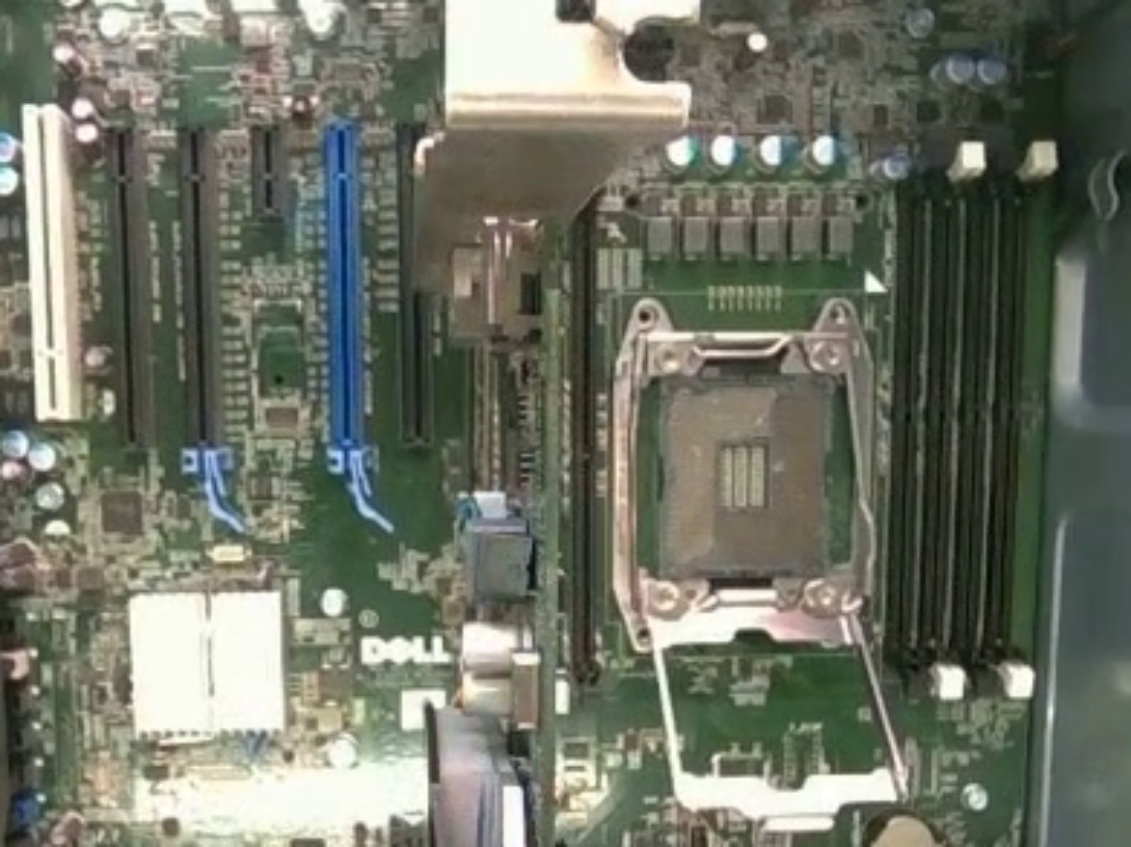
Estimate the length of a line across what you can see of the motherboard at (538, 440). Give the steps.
Real size ≈ 30.3 cm
Opposite edges: (1, 468), (1044, 414)
Size in the image = sqrt((1044 - 1)^2 + (468 - 414)^2) = 1044 px
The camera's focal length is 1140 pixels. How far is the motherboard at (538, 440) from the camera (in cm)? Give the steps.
Depth = focal length * real size / size in the image = 1140 * 30.3 / 1044 = 33.1 cm
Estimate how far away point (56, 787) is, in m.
0.342
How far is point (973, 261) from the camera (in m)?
0.326
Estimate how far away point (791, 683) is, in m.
0.342
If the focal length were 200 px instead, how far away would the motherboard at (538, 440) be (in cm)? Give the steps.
Depth = focal length * real size / size in the image = 200 * 30.3 / 1044 = 5.8 cm
